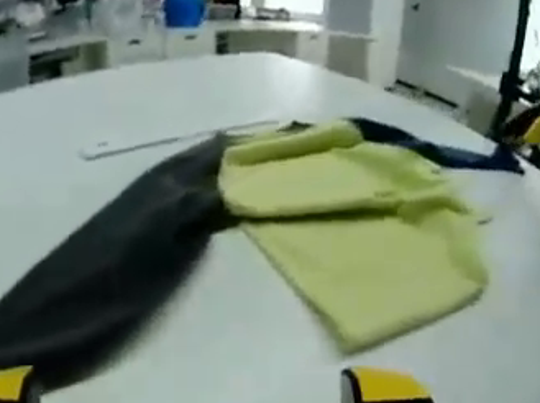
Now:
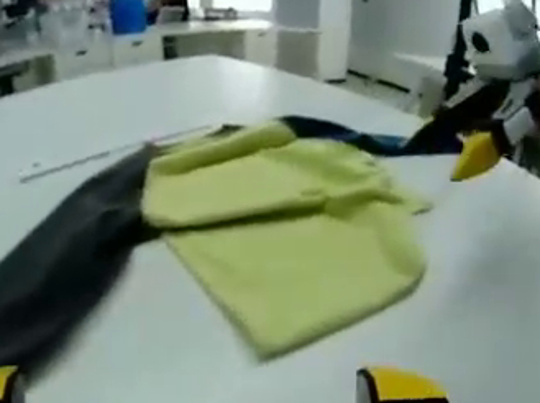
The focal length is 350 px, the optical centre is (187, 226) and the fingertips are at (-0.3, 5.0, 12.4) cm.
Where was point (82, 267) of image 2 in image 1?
[162, 248]
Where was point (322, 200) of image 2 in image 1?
[395, 203]
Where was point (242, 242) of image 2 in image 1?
[320, 237]
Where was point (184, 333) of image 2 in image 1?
[268, 322]
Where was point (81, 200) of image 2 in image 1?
[160, 180]
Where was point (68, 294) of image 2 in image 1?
[143, 275]
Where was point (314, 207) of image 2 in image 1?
[386, 209]
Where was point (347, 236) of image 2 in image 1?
[419, 240]
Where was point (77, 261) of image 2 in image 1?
[158, 240]
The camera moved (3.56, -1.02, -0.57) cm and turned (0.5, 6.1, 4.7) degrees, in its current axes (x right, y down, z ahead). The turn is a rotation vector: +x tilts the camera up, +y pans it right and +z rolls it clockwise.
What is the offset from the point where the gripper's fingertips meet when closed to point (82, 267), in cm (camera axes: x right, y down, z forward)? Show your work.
Same point in image 1: (162, 248)
Lens distortion: too large to triangulate
Depth ≈ 25.5 cm
Right of the camera ≈ -7.9 cm
Down from the camera ≈ 3.1 cm
Offset = (right, down, depth) - fingertips = (-7.9, 3.1, 25.5) - (-0.3, 5.0, 12.4) = (-7.6, -1.9, 13.1) cm
Between the fingers? no
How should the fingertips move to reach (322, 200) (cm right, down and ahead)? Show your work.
Same point in image 1: (395, 203)
Lens distortion: too large to triangulate
Depth ≈ 31.5 cm
Right of the camera ≈ 12.8 cm
Down from the camera ≈ -2.4 cm
Offset = (right, down, depth) - fingertips = (12.8, -2.4, 31.5) - (-0.3, 5.0, 12.4) = (13.1, -7.4, 19.1) cm
Between the fingers? no
